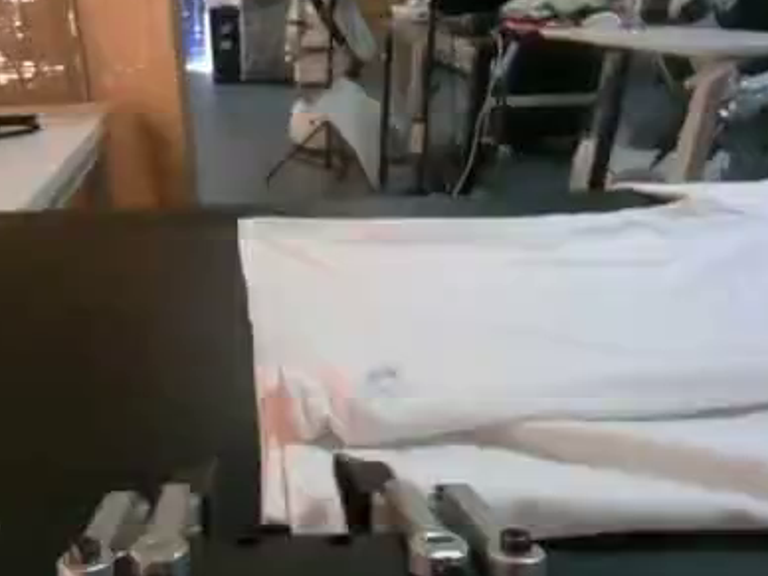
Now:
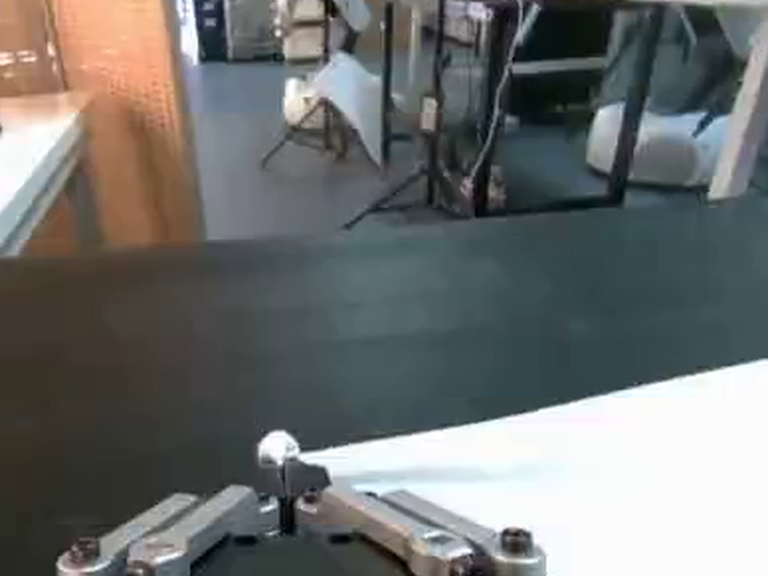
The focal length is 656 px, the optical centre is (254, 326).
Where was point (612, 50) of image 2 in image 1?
[600, 89]
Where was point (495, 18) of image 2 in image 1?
[478, 54]
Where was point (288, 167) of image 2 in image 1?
[290, 184]
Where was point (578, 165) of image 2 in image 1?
[561, 191]
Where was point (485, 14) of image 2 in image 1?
[470, 50]
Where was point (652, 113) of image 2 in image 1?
[624, 148]
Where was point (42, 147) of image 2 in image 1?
[72, 145]
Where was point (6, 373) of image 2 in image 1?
[57, 268]
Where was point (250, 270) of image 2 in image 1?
[217, 222]
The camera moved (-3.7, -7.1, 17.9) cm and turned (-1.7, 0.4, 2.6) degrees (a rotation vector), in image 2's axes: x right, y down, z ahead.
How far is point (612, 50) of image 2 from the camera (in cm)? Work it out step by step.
In image 1: (600, 89)
Lens distortion: small
Without the rotation = (600, 89) rotated by (1.7, -0.4, -2.6) degrees = (587, 52)
Disparity in x = 587 - 612 = -25 px
Pixels from centre = 587 - 254 = 333 px
Depth = (focal length * move right - pixels from centre * move ahead) / disparity = (656 * (-3.7) - 333 * 17.9) / (-25) = (-2427.2 - 5960.7) / (-25) = -8387.9 / (-25) = 335.5 cm
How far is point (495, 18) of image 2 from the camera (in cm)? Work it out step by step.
In image 1: (478, 54)
Lens distortion: small
Without the rotation = (478, 54) rotated by (1.7, -0.4, -2.6) degrees = (463, 22)
Disparity in x = 463 - 495 = -32 px
Pixels from centre = 463 - 254 = 209 px
Depth = (focal length * move right - pixels from centre * move ahead) / disparity = (656 * (-3.7) - 209 * 17.9) / (-32) = (-2427.2 - 3741.1) / (-32) = -6168.3 / (-32) = 192.8 cm
